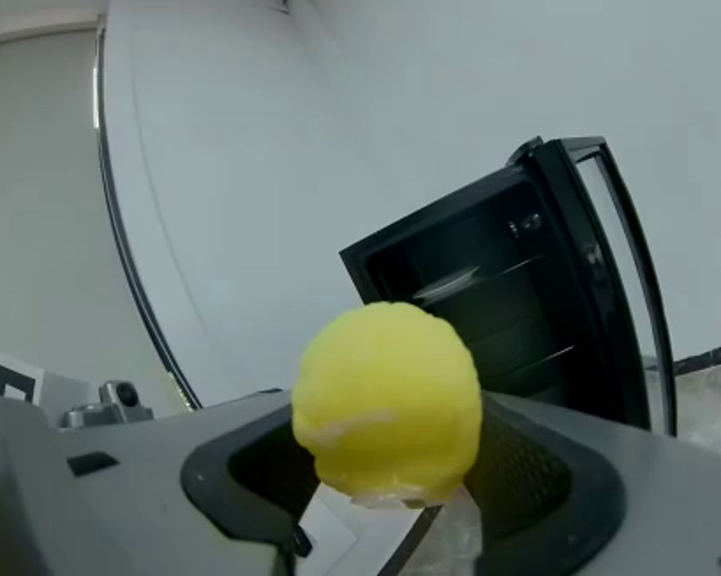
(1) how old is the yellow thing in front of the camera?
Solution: Can't tell its age from a photo.
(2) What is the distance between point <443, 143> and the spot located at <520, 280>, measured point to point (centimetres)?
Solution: 69.6 centimetres
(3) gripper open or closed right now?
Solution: closed around the yellow object
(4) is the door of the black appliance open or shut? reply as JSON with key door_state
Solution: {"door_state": "open"}
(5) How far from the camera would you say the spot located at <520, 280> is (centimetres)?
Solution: 63.1 centimetres
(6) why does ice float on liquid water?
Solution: Ice is less dense than liquid water because its molecules spread out into an open crystal structure when it freezes.
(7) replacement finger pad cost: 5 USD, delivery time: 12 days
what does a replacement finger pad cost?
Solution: 5 USD
